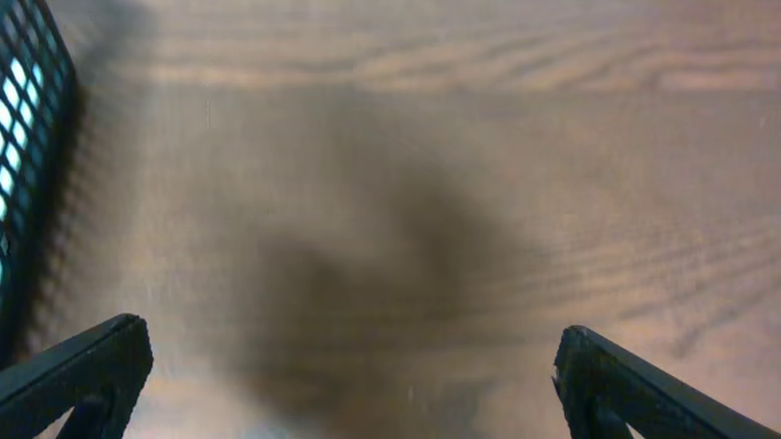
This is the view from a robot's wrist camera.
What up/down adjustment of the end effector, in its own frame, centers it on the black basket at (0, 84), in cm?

Up: 3.8 centimetres

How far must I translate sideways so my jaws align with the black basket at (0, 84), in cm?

Left: 15.0 centimetres

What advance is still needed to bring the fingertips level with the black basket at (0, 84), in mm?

~114 millimetres

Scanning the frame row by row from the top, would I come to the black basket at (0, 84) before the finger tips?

Yes

